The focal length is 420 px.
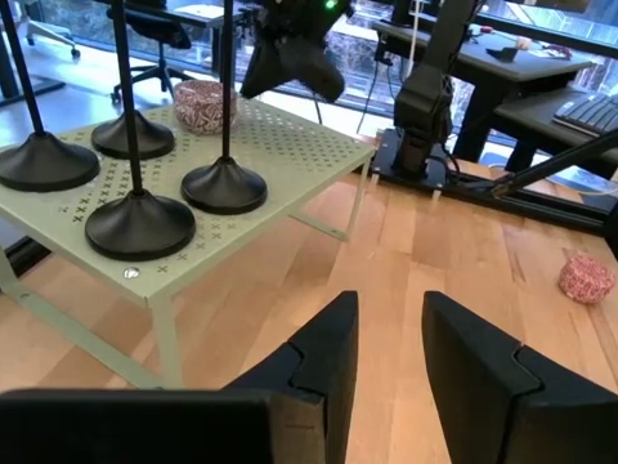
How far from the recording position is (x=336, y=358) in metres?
0.068

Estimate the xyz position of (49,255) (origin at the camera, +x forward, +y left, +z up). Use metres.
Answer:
(0.469, 0.274, -0.026)

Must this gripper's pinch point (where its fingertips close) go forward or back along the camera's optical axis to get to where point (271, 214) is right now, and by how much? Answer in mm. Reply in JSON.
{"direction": "forward", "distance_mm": 236}

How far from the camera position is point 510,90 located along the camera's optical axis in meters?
0.972

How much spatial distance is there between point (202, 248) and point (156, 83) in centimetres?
327.1

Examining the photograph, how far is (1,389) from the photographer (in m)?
0.345

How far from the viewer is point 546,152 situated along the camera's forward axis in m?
0.920

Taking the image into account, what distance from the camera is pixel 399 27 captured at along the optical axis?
1.135m

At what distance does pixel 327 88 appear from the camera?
39.6cm

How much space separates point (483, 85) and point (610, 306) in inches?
25.67

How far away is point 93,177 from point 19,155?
0.049 metres

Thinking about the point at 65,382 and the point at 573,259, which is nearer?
the point at 65,382

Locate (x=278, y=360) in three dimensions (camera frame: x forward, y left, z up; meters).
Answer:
(0.068, 0.005, -0.021)

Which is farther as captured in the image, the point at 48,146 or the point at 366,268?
the point at 366,268

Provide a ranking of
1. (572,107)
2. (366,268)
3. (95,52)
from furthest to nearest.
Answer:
(95,52), (572,107), (366,268)

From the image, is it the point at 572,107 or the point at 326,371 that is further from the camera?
the point at 572,107

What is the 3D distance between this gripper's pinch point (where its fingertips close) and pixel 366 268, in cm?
41.8

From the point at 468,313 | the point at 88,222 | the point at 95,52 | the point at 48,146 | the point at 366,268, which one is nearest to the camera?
the point at 468,313

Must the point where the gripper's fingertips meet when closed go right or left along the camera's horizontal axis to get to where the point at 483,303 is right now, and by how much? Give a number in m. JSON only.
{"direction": "right", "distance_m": 0.195}

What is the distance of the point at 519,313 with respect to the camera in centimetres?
48.9

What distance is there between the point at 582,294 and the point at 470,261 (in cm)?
14.8

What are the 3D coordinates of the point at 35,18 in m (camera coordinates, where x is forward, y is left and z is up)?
(3.629, 2.218, 1.739)

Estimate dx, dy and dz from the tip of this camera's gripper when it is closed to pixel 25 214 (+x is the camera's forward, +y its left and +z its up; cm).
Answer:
(19.6, 21.4, 3.2)

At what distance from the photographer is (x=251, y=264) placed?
0.499m

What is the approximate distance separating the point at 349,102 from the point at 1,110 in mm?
2272

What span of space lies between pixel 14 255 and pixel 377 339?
37.2cm

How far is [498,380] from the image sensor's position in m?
0.060
